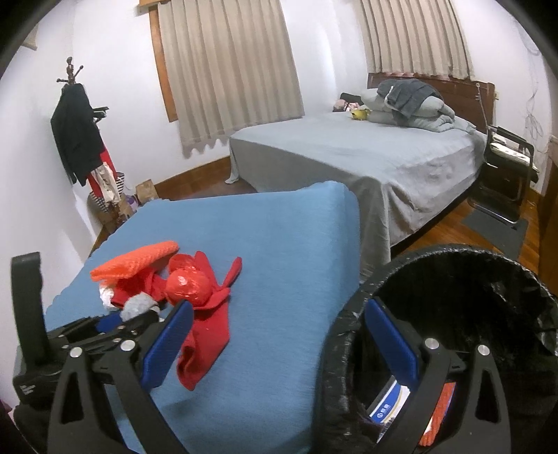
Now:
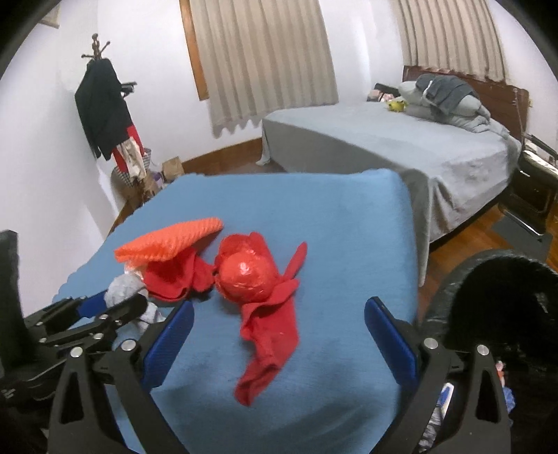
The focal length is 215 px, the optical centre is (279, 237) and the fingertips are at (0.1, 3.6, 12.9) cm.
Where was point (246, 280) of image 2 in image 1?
[183, 289]
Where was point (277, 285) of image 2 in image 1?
[214, 293]
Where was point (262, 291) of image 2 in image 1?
[197, 298]
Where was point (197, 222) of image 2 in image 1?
[154, 246]
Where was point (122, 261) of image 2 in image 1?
[96, 280]
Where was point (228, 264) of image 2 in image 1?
[171, 277]
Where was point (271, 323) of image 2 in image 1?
[208, 324]
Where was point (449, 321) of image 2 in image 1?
[362, 318]
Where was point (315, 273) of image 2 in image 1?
[247, 283]
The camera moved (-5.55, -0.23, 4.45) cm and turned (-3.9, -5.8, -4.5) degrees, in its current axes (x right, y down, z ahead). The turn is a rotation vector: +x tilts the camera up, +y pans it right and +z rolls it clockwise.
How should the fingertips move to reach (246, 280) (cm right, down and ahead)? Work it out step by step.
Match in image 1: (183, 289)
Lens distortion: too large to triangulate
Depth ≈ 17.3 cm
Right of the camera = (x − centre x) × depth / focal length = (246 − 279) × 17.3 / 215 = -2.7 cm
Down from the camera = (y − centre y) × depth / focal length = (280 − 237) × 17.3 / 215 = 3.5 cm
From the fingertips = (right, down, depth) − fingertips = (-2.7, 3.5, 17.3) − (0.1, 3.6, 12.9) = (-2.8, -0.1, 4.4) cm
Would closing now pinch that exact spot? no
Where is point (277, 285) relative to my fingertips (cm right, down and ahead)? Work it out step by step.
Match in image 1: (214, 293)
Lens distortion: too large to triangulate
Depth ≈ 20.2 cm
Right of the camera = (x − centre x) × depth / focal length = (277 − 279) × 20.2 / 215 = -0.2 cm
Down from the camera = (y − centre y) × depth / focal length = (285 − 237) × 20.2 / 215 = 4.5 cm
From the fingertips = (right, down, depth) − fingertips = (-0.2, 4.5, 20.2) − (0.1, 3.6, 12.9) = (-0.3, 0.9, 7.3) cm
Would closing now pinch that exact spot? no
